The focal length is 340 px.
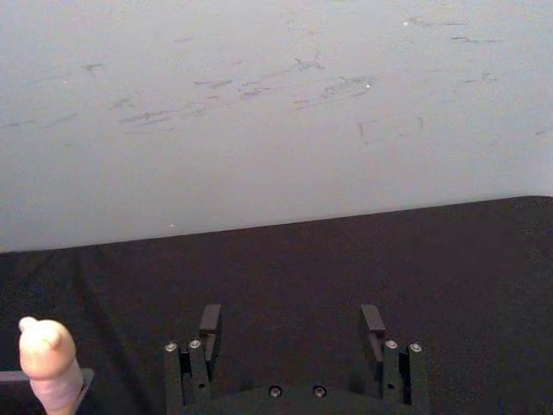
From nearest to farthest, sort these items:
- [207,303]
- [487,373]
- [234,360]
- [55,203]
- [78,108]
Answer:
1. [487,373]
2. [234,360]
3. [207,303]
4. [78,108]
5. [55,203]

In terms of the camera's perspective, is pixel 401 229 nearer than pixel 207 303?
No

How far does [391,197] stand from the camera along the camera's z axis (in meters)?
0.414

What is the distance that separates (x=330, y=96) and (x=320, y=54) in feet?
0.137

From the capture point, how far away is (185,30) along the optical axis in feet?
1.062

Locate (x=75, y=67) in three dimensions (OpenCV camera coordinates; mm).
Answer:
(-205, -145, 347)

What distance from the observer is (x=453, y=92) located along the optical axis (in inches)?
13.59

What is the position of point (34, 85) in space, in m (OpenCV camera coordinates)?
(-0.255, -0.131, 0.359)

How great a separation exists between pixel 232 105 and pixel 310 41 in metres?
0.101

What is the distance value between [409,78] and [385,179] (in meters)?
0.115

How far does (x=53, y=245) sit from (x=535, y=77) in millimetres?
620

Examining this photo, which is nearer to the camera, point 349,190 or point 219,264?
point 219,264

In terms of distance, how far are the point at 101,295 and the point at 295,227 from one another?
233 millimetres

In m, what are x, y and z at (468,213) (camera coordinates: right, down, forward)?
(0.223, 0.006, 0.388)

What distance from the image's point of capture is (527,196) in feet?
1.308

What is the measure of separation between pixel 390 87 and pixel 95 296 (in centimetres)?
38.6

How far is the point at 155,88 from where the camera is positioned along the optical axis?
355mm

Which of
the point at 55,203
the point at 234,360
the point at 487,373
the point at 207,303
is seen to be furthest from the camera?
the point at 55,203

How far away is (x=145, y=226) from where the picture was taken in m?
0.454

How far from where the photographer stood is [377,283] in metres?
0.322

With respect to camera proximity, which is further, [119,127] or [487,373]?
[119,127]

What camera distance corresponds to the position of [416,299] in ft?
0.979

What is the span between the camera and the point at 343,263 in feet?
1.156
